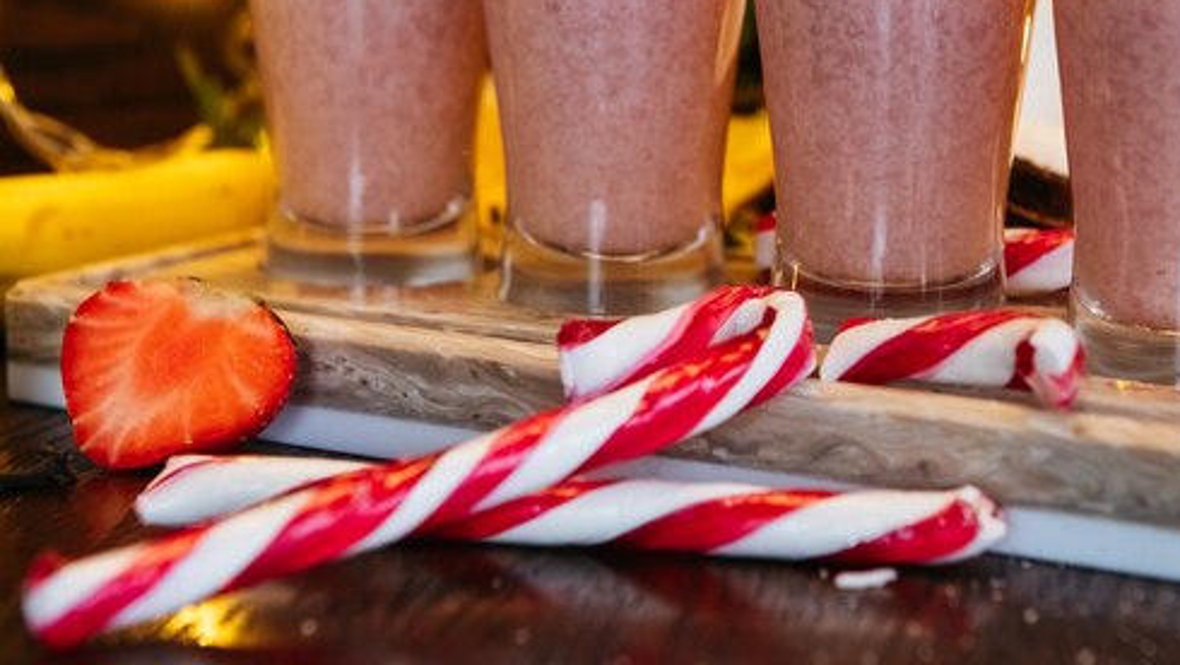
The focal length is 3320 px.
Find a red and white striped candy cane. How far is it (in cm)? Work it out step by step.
Location: (644, 514)
Edge pixels: (145, 492), (998, 536)
Span in the image = √((998 − 145)² + (536 − 492)²) = 854 px
Physical span ≈ 12.3 cm
Distance = focal length × physical span ÷ span in the image = 3320 × 12.3 ÷ 854 = 47.8 cm
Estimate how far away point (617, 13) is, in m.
0.551
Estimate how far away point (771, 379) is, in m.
0.490
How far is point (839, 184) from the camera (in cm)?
53.9
